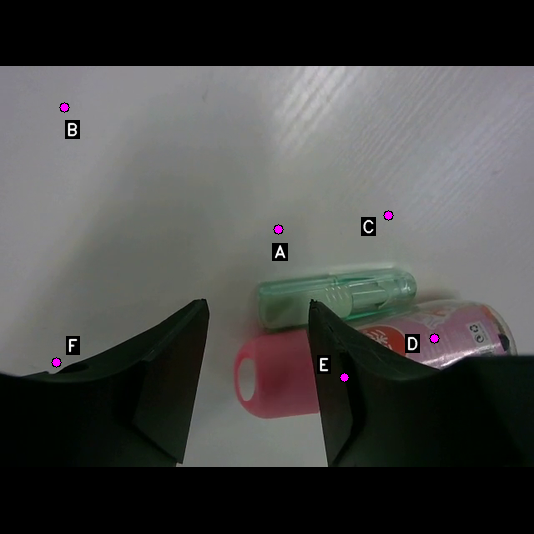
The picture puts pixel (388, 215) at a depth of 166 mm.
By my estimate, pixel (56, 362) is 184 mm from the camera.
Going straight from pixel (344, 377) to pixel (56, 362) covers 176 mm.
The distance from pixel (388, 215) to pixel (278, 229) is 57 mm.
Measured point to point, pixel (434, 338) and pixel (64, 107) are 194 mm apart.
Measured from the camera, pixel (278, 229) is 165 mm away.
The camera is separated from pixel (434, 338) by 152 mm.
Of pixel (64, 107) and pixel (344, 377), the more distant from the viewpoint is pixel (64, 107).
